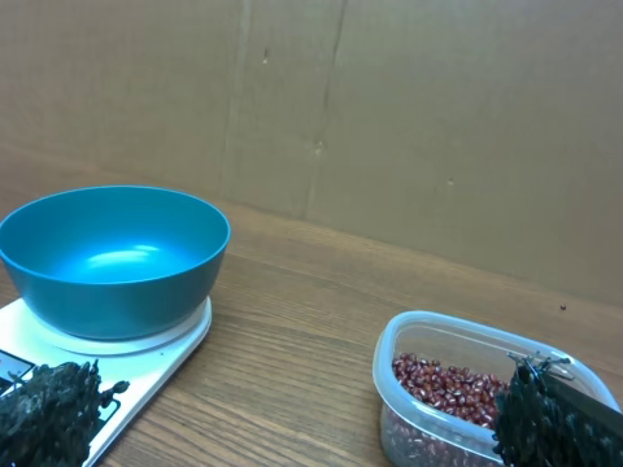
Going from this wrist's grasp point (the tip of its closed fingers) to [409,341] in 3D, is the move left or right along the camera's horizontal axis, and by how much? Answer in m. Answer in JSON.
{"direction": "right", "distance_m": 0.079}

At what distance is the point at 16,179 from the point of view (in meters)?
0.617

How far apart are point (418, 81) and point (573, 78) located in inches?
7.00

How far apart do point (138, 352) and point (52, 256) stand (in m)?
0.120

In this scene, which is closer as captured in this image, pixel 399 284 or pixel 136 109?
pixel 399 284

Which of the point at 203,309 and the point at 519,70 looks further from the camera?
the point at 519,70

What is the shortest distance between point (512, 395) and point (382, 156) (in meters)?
0.521

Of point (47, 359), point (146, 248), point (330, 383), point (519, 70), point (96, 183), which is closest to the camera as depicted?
point (47, 359)

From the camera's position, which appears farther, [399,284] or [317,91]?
[317,91]

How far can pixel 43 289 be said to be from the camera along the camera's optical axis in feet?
0.857

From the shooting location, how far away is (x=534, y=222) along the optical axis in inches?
22.30

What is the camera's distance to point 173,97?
2.134ft

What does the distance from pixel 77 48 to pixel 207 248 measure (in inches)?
20.06

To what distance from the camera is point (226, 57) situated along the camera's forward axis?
606mm

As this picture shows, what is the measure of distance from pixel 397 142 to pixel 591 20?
252mm

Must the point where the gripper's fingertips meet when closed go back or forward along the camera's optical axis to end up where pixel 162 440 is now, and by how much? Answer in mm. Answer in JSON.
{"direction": "forward", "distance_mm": 186}

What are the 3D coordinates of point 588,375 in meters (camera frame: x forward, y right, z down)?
(0.305, 0.200, 0.103)

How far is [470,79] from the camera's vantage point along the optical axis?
528 millimetres

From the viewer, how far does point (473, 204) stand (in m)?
0.580

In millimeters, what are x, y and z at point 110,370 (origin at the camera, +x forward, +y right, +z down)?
(298, -143, 98)

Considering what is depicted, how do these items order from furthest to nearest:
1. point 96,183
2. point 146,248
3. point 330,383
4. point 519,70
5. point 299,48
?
point 96,183, point 299,48, point 519,70, point 146,248, point 330,383

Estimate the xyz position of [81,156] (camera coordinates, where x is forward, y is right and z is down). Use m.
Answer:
(0.735, -0.408, -0.137)

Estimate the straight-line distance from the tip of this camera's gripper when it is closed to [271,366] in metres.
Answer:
0.280

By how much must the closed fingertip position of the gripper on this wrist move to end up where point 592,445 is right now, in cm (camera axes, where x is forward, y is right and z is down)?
(-2.6, 4.7, 0.0)

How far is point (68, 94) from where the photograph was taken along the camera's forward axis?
2.298 feet

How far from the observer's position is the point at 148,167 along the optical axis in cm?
70.6

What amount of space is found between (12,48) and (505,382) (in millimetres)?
872
